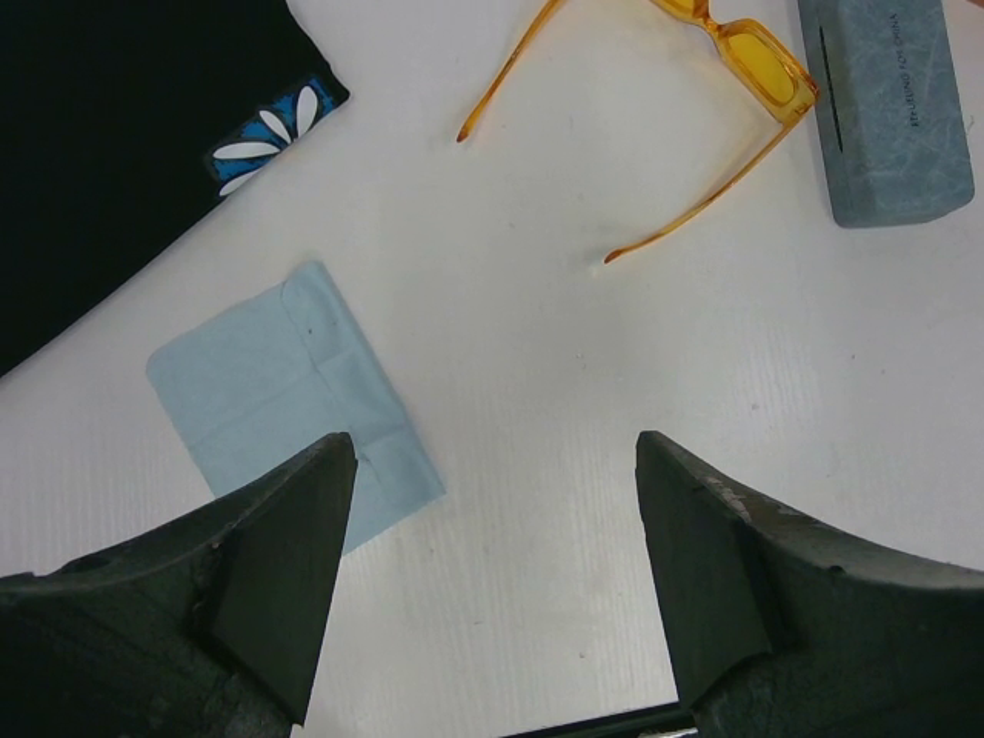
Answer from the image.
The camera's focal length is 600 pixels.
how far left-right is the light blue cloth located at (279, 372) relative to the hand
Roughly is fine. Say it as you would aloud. left by four inches
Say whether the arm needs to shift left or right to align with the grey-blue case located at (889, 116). right
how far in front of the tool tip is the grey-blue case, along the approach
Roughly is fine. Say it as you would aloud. nine inches
